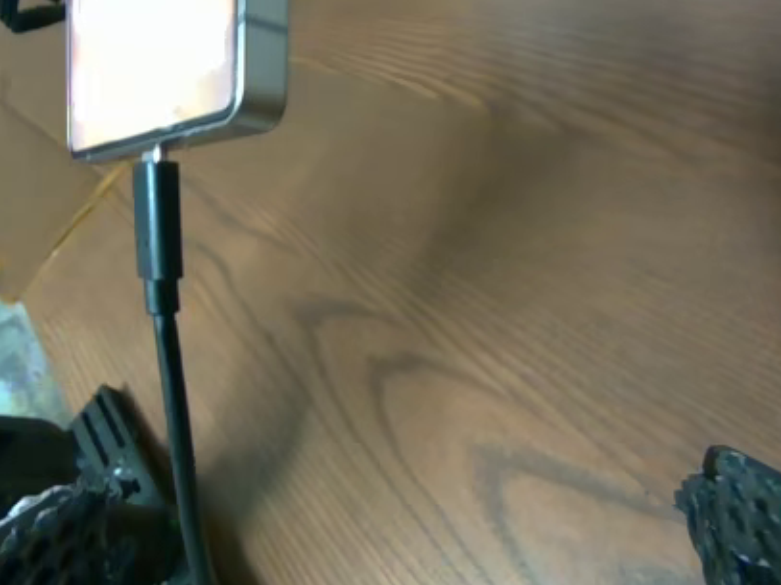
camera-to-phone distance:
0.099 meters
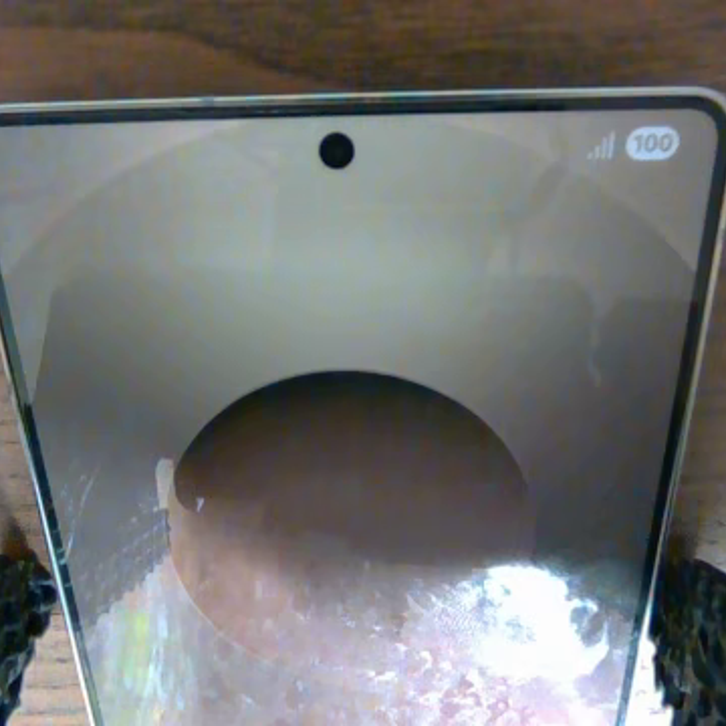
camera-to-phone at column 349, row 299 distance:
0.075 meters
